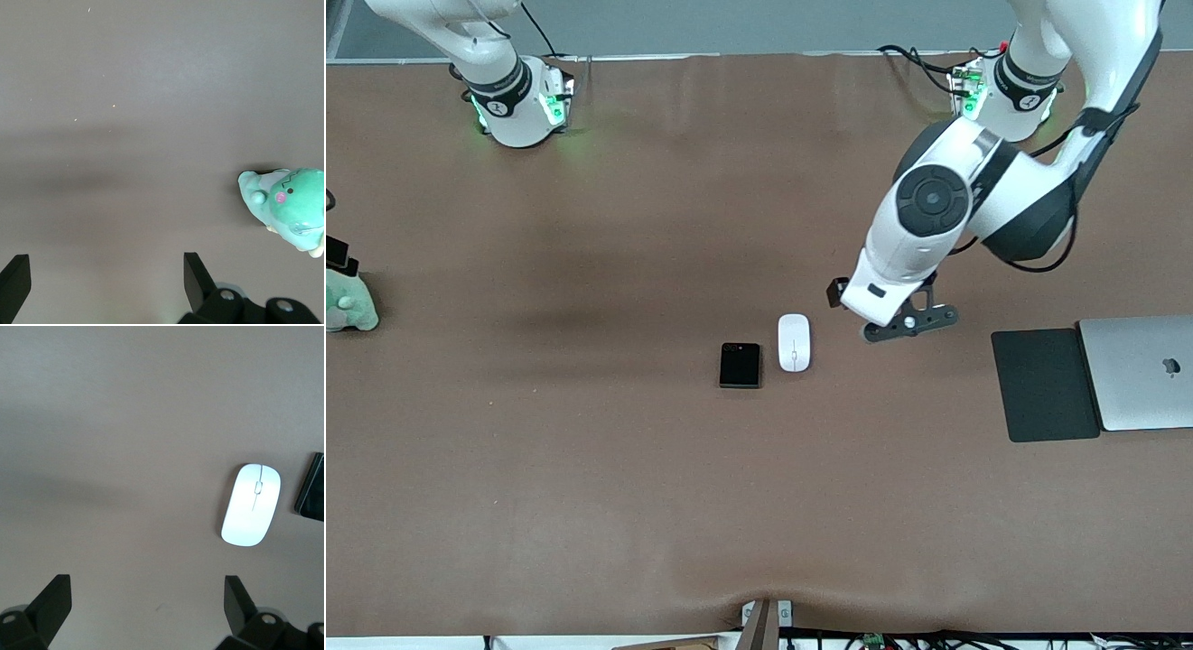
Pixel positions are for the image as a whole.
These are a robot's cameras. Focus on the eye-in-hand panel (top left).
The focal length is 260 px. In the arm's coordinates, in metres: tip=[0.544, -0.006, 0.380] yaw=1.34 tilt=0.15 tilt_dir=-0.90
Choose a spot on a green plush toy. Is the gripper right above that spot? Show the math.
Green plush toy: pixel (295, 206)
Going straight down, the gripper lands at: (134, 149)
Offset right in the image ≈ 0.240 m
Offset up in the image ≈ -0.055 m
Image right, in the arm's axes = (cos(yaw), sin(yaw)) = (cos(1.34), sin(1.34)) = (0.229, 0.973)
Image up, in the arm's axes = (-sin(yaw), cos(yaw)) = (-0.973, 0.229)
Move = offset right * image right + offset up * image up = 0.240 * (0.229, 0.973) + (-0.055) * (-0.973, 0.229) = (0.108, 0.221) m
New position = tip + move = (0.544, -0.006) + (0.108, 0.221) = (0.652, 0.215) m
Distance to move = sqrt(0.108^2 + 0.221^2) = 0.246 m
Lined up (within 0.02 m)? 0.246 >= 0.02, so no
